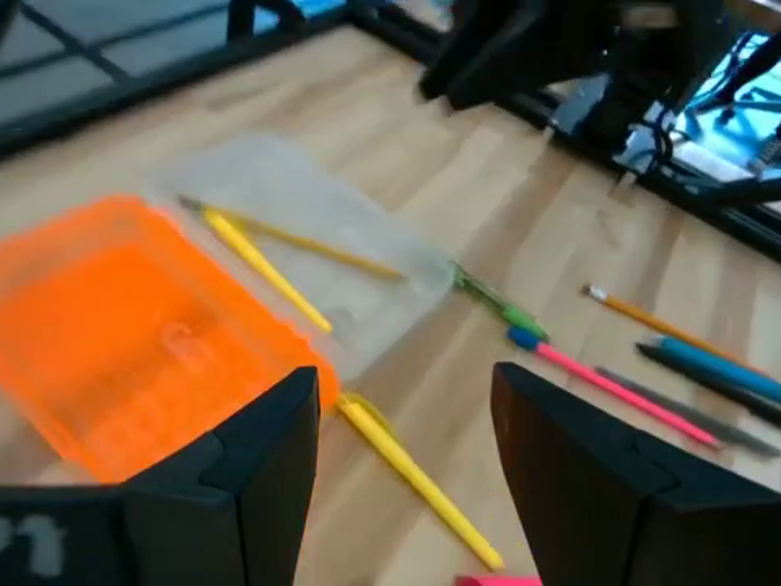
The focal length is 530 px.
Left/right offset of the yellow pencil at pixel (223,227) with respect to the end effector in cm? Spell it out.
twelve centimetres to the left
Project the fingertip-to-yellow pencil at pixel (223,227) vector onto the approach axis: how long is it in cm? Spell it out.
thirty centimetres
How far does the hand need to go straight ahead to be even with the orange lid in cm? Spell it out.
twenty centimetres
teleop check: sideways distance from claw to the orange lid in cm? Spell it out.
fifteen centimetres to the left
